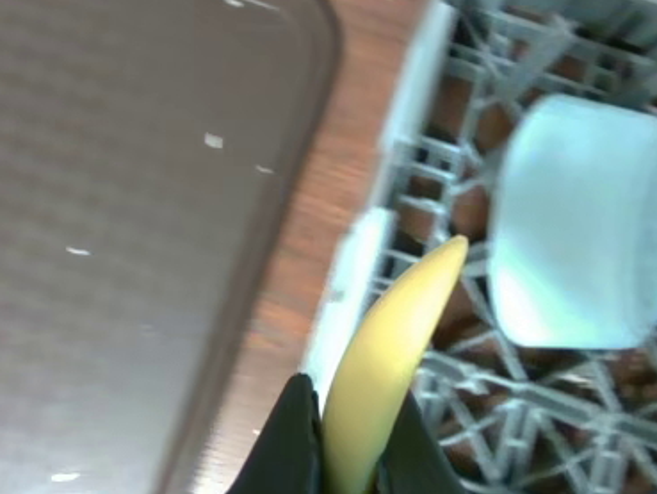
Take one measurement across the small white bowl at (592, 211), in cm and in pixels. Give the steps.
True size ≈ 10.1 cm
Edge pixels: (571, 347), (607, 105)
Apparent size = √((607 - 571)² + (347 - 105)²) = 245 px
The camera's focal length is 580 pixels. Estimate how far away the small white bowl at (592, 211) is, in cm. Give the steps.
Distance from the camera = focal length × true size / apparent size = 580 × 10.1 / 245 = 23.9 cm
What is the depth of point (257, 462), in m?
0.065
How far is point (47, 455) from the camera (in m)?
0.302
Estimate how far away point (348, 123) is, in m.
0.339
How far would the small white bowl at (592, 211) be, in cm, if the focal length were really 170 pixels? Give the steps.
Distance from the camera = focal length × true size / apparent size = 170 × 10.1 / 245 = 7.0 cm
